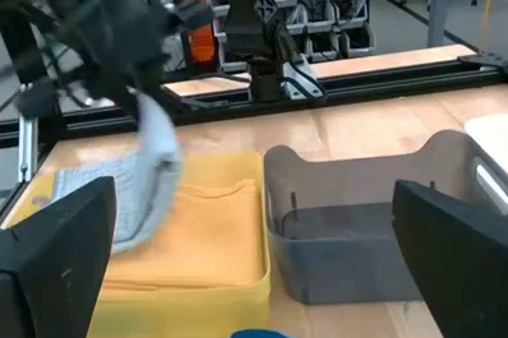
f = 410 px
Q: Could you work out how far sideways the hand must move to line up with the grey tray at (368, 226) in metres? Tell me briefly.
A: My estimate is 0.141 m right.
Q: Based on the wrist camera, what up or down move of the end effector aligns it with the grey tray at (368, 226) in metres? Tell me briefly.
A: The grey tray at (368, 226) is 0.185 m down.
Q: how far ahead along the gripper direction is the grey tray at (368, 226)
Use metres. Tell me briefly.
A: I'd say 0.257 m.
